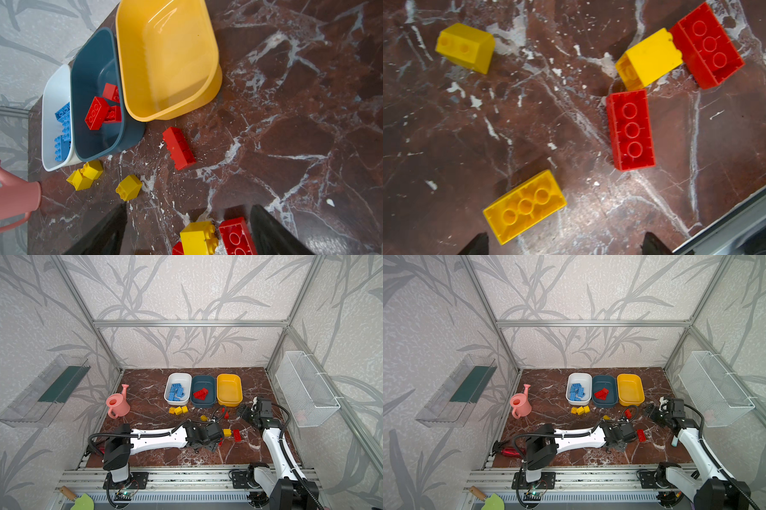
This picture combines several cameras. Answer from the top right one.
What's the horizontal offset of the yellow square at pixel [648, 58] from the tool tip in this view?
Best guess: 0.070 m right.
From this vantage point, how far off is the yellow square at pixel [648, 58]?
Somewhere near 0.160 m.
